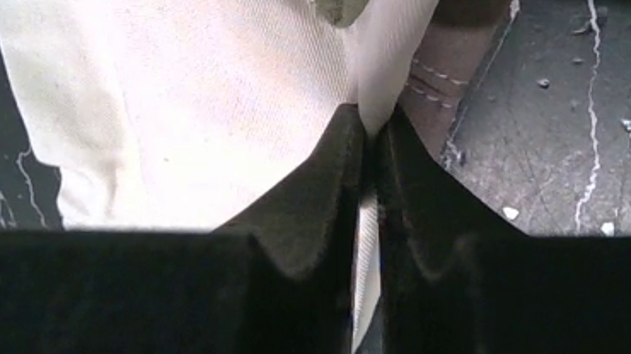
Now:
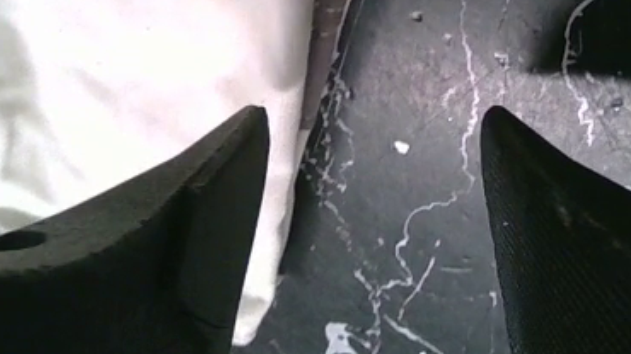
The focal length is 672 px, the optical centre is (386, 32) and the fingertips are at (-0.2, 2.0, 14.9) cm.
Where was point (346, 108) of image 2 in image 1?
[456, 173]
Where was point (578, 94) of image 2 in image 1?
out of view
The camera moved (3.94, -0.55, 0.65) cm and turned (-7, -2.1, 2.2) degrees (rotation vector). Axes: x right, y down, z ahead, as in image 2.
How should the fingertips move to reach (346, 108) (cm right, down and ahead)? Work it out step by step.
In image 1: (456, 173)
Lens distortion: small
With the camera's turn undone = (456, 173) rotated by (7, 2.1, -2.2) degrees = (483, 86)
Disparity in x = 483 - 346 = 137 px
Pixels from centre = 483 - 386 = 97 px
Depth = (focal length · move right - pixels from centre · move ahead) / disparity = (672 · 3.94 - 97 · 0.65) / 137 = (2647.68 - 63.05) / 137 = 2584.63 / 137 = 18.9 cm
Right of the camera = (x - centre x) · depth / focal length = (346 - 386) · 18.9 / 672 = -1.1 cm
Down from the camera = (y - centre y) · depth / focal length = (108 - 32) · 18.9 / 672 = 2.1 cm
From the fingertips = (right, down, depth) - fingertips = (-1.1, 2.1, 18.9) - (-0.2, 2.0, 14.9) = (-0.9, 0.1, 4.0) cm
If I closed now, would that point be between the fingertips? no
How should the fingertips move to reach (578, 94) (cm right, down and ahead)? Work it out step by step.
In image 1: out of view, so can't triangulate
Depth by eye ≈ 15.4 cm
Right of the camera = (x - centre x) · depth / focal length = (578 - 386) · 15.4 / 672 = 4.4 cm
Down from the camera = (y - centre y) · depth / focal length = (94 - 32) · 15.4 / 672 = 1.4 cm
From the fingertips = (right, down, depth) - fingertips = (4.4, 1.4, 15.4) - (-0.2, 2.0, 14.9) = (4.6, -0.6, 0.5) cm
If I closed now, would that point be between the fingertips? maybe
